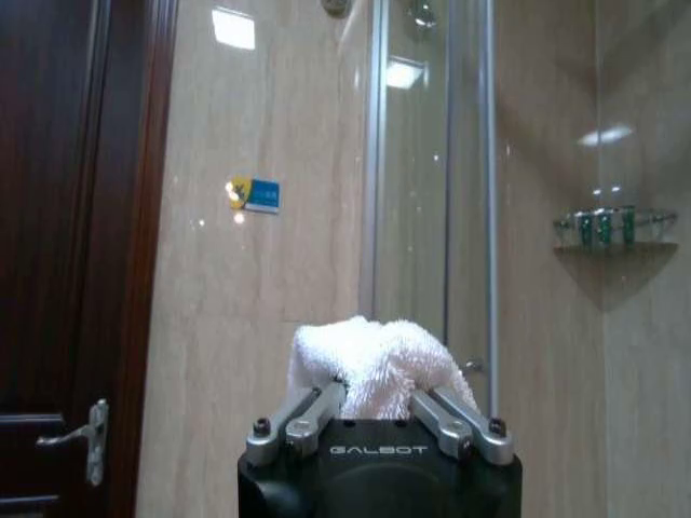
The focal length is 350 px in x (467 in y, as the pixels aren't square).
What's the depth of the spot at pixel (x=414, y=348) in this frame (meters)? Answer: 0.170 m
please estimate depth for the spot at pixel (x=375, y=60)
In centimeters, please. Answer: 100.3 cm
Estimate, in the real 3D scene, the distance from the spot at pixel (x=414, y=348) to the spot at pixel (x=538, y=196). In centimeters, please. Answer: 115.4 cm
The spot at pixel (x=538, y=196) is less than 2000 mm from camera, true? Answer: yes
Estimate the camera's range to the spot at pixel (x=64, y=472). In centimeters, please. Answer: 83.8 cm
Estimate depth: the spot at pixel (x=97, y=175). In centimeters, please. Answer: 90.8 cm
